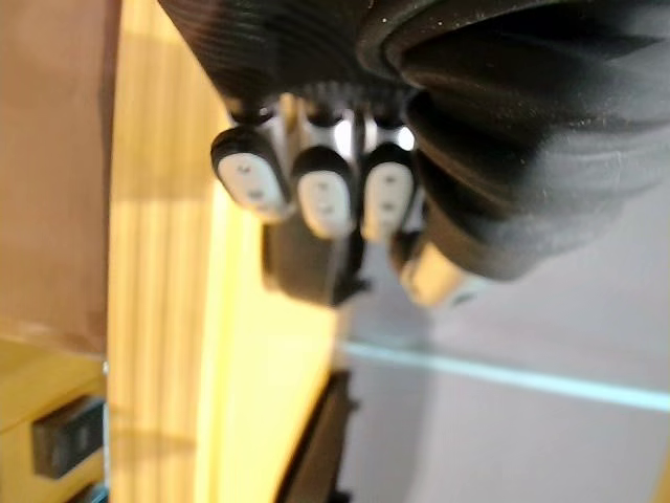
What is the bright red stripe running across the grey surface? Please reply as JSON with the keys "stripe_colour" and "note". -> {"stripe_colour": "pale blue-green", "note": "The stripe on the grey surface is not red; it is a pale blue-green line."}
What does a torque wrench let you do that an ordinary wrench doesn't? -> It lets you tighten a bolt or nut to a specific set torque.
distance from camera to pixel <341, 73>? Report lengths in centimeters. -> 8.0 centimetres
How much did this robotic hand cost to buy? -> I can't tell the hand's price from a photo.
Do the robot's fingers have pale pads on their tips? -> Yes, the fingertips have pale pads set in black.
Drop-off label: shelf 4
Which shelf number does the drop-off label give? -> The label gives shelf 4.
